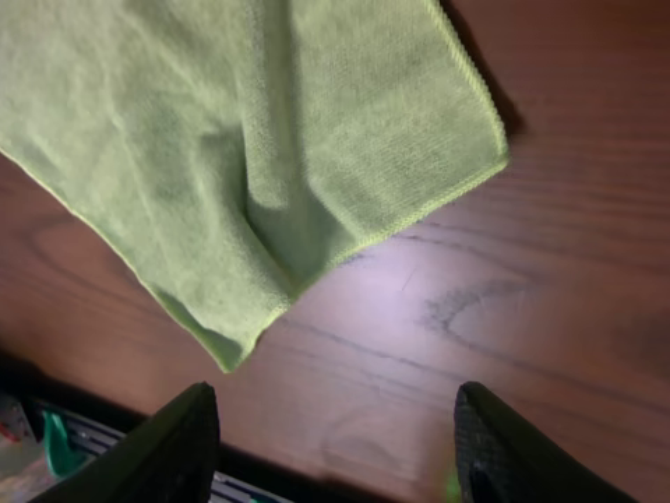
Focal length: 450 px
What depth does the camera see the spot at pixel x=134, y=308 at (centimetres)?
34.3 centimetres from the camera.
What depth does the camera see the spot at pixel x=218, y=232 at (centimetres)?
23.1 centimetres from the camera.
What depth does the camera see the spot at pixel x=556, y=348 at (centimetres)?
22.3 centimetres from the camera.
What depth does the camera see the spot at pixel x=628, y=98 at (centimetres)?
16.9 centimetres from the camera.
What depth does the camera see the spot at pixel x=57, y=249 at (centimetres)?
35.0 centimetres from the camera.
